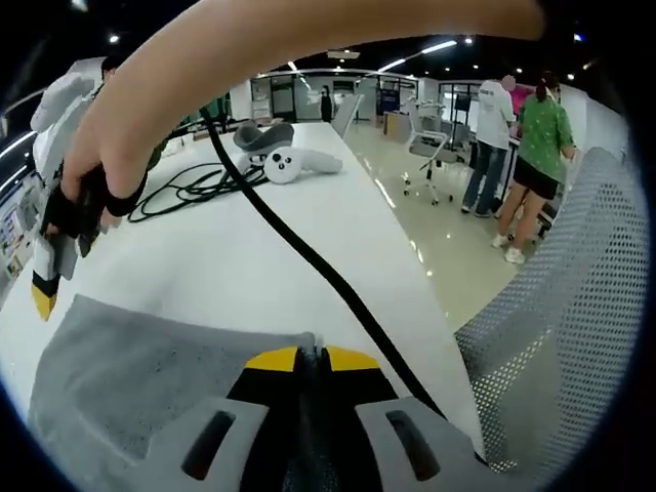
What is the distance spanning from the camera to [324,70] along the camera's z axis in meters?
4.710

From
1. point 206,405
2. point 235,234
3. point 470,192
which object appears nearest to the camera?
point 206,405

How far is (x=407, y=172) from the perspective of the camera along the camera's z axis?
9.245 ft

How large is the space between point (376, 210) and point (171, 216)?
0.310m

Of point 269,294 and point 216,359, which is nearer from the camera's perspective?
point 216,359

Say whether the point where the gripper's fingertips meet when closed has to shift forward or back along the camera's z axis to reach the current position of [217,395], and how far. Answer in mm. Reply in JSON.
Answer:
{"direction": "back", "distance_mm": 26}

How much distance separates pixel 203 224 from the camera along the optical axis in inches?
10.09

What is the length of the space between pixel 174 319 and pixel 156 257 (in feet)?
0.359

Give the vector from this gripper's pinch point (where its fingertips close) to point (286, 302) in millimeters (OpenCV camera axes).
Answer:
(-23, -11, 34)

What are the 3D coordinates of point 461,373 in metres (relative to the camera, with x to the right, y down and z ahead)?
(0.091, 0.080, 0.101)

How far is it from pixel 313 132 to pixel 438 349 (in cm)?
94.4

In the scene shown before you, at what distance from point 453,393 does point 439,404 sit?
0.041 ft

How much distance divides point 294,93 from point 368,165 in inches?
153.37

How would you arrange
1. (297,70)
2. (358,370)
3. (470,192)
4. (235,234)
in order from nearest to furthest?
(358,370)
(235,234)
(470,192)
(297,70)

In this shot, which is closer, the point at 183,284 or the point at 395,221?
the point at 183,284

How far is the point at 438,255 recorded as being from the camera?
4.755ft

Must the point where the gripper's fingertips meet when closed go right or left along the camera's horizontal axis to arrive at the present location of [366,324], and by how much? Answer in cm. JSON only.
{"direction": "right", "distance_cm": 3.3}

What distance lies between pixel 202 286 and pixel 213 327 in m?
0.049

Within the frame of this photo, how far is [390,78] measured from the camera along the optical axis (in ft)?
15.012

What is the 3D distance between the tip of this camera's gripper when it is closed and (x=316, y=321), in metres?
0.020

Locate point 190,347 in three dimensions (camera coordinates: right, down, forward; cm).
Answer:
(-9.2, 7.0, 12.3)

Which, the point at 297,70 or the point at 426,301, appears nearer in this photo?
the point at 426,301

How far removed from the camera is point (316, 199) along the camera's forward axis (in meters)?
0.297

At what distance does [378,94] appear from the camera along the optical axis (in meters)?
4.924

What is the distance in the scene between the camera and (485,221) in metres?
1.831

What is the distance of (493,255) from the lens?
4.627 ft

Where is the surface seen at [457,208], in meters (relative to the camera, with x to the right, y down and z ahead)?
(1.524, -0.456, 2.035)
